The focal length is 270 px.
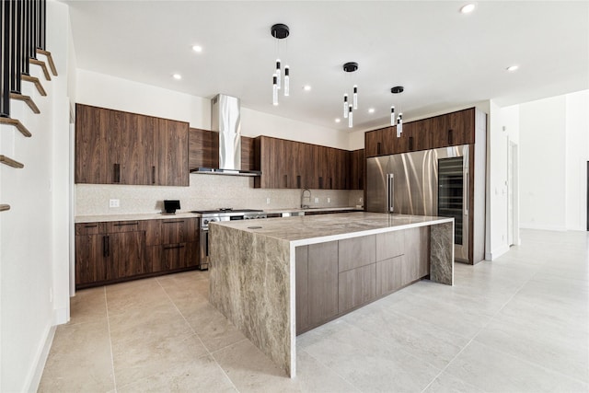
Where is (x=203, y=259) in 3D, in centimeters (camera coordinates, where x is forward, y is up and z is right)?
(398, -94, -136)

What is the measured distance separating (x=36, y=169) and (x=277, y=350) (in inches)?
81.2

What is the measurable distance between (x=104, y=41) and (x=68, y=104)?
95 cm

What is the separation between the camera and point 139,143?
12.3 feet

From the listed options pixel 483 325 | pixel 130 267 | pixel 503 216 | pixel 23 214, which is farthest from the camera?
pixel 503 216

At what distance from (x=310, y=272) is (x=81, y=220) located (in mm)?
2831

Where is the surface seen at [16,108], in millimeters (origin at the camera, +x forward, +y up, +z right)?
(1450, 482, -1518)

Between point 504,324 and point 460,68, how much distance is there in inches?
118

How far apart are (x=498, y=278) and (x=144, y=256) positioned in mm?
4758

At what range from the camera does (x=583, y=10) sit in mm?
2318

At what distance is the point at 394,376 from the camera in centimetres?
168

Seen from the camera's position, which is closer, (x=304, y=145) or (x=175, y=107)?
(x=175, y=107)

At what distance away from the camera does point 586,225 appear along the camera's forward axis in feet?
24.2

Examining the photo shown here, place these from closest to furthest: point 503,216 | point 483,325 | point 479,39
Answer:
point 483,325
point 479,39
point 503,216

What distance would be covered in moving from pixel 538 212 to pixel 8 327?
36.2 feet

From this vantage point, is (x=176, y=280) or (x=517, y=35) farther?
(x=176, y=280)

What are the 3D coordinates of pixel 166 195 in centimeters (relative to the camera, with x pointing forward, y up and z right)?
(420, 1, -203)

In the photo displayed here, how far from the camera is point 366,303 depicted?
2684mm

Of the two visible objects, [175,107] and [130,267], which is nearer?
[130,267]

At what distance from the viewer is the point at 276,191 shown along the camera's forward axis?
5598 millimetres

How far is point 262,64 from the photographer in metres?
3.38

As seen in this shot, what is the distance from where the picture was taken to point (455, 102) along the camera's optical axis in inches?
187

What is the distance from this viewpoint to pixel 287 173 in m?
5.33
